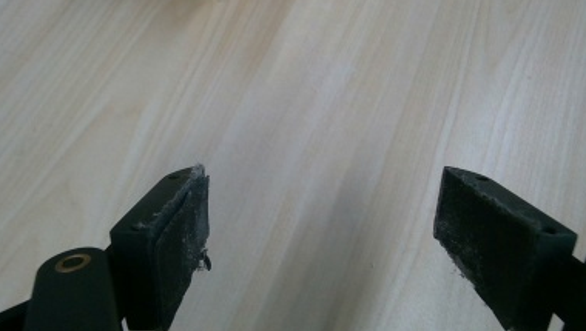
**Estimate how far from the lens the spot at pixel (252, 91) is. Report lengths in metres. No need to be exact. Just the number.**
0.18

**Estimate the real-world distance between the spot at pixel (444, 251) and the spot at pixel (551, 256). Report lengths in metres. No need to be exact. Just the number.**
0.09

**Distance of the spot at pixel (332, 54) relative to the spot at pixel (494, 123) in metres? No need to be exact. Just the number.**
0.09

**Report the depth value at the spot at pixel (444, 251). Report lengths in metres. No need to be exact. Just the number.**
0.15

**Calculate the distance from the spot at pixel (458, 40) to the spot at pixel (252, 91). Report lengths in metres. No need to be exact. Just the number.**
0.12

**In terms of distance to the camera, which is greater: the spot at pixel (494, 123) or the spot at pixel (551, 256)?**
spot at pixel (494, 123)

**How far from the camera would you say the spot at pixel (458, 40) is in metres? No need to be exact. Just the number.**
0.19

